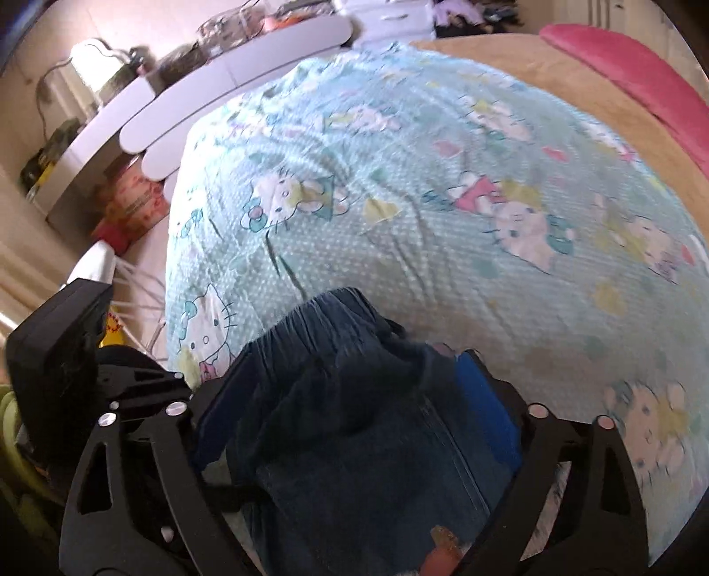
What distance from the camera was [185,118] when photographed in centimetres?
92.3

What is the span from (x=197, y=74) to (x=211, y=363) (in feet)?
4.206

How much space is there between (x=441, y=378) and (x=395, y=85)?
1.414 feet

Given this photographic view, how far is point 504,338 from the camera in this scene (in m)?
0.157

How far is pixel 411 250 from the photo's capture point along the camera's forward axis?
0.666 ft

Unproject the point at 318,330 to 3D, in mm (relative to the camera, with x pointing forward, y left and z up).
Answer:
(139, 18, -25)

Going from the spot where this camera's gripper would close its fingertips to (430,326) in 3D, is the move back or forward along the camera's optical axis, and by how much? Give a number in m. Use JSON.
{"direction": "forward", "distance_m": 0.045}

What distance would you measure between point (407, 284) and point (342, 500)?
146mm

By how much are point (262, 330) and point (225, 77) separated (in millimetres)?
1268

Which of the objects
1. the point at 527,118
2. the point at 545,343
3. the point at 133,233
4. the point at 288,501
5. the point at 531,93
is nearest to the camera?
the point at 288,501

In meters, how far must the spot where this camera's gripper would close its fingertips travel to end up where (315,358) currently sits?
0.021

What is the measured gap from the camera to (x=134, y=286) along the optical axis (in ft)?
3.752

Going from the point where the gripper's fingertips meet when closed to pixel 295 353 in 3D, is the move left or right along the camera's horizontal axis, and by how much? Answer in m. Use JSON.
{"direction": "left", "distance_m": 0.031}

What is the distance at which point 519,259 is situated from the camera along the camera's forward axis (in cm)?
17.9

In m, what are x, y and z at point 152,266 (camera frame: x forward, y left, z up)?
(1.138, 1.047, 0.088)

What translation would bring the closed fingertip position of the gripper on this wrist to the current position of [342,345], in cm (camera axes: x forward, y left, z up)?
(0.4, 0.7, 0.6)

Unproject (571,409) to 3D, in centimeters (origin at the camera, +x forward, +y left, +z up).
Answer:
(12.0, -14.1, -8.2)

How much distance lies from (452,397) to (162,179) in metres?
1.572

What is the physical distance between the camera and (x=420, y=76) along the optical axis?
0.359 m

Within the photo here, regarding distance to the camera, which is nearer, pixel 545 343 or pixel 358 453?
pixel 358 453

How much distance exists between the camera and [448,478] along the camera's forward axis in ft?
0.355

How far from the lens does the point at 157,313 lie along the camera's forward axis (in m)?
1.084

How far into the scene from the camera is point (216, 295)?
0.734 ft

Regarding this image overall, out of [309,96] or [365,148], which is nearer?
[365,148]

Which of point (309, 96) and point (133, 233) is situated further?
point (133, 233)

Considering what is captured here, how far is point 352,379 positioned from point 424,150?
0.239m

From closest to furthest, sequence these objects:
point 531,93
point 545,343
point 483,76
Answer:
1. point 545,343
2. point 531,93
3. point 483,76
